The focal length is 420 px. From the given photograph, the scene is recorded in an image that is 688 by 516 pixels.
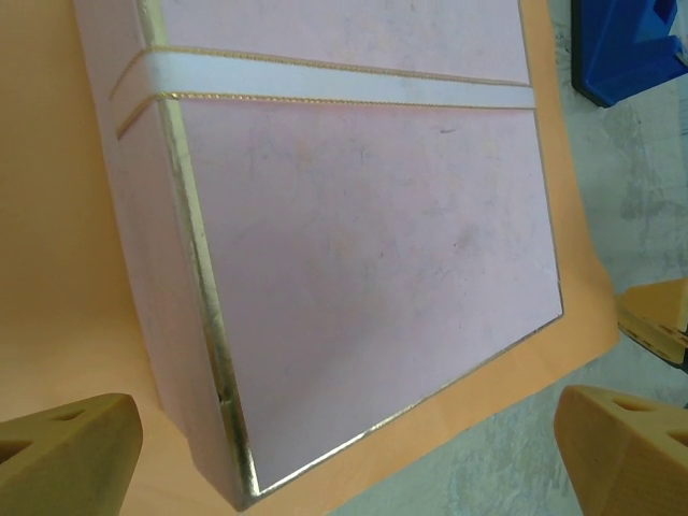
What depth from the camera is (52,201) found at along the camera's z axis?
128mm

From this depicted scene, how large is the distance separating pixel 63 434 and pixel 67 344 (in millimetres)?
66

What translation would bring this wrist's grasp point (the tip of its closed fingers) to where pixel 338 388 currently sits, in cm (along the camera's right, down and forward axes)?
(-0.1, -0.1, 0.9)

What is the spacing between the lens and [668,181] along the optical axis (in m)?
0.482

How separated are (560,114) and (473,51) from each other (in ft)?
0.749

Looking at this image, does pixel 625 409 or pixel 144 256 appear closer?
pixel 625 409

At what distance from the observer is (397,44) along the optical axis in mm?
122

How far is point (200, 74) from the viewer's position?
8.6cm

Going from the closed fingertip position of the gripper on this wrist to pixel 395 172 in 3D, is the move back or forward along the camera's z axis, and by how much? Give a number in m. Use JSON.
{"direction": "forward", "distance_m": 0.027}

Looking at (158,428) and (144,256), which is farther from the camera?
(158,428)

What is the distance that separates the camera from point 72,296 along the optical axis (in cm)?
12.9

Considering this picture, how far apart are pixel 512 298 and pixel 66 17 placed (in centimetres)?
17.6

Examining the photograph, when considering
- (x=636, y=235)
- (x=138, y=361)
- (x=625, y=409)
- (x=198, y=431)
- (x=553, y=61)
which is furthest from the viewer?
(x=636, y=235)

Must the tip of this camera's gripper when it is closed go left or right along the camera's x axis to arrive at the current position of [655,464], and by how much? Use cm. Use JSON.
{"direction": "right", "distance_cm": 4.9}

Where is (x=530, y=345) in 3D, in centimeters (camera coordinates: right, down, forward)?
(12.9, 6.1, 28.1)

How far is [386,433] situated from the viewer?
0.199m

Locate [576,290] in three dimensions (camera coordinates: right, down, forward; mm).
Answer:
(186, 28, 327)

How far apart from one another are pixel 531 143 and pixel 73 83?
165 mm

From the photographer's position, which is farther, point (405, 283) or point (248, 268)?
point (405, 283)

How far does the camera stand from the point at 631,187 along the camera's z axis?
0.413 metres

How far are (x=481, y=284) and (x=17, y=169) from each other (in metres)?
0.149

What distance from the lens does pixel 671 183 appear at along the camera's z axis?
490 mm

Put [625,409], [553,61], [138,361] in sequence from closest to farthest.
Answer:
1. [625,409]
2. [138,361]
3. [553,61]

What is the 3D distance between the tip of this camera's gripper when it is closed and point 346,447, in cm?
1.7

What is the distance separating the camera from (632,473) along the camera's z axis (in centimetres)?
7.0

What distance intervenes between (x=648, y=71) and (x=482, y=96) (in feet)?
0.873

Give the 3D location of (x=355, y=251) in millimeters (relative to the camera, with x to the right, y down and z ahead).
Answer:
(4, -1, 110)
